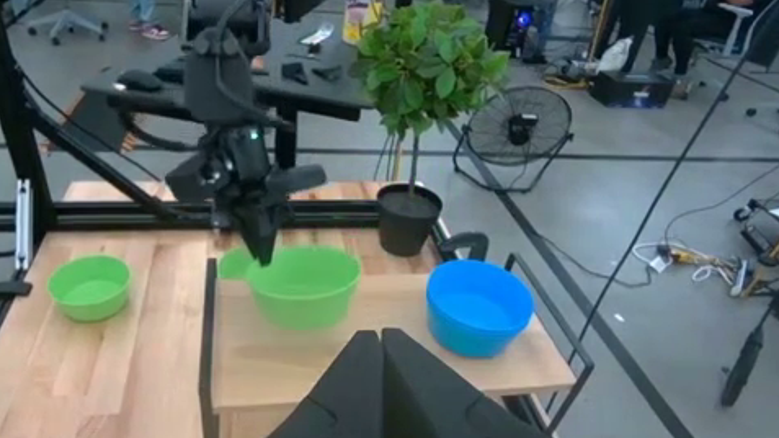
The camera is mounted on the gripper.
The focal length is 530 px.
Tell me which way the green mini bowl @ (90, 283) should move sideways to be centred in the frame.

right

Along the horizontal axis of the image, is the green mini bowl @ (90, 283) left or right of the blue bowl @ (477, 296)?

left

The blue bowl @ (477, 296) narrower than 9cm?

no

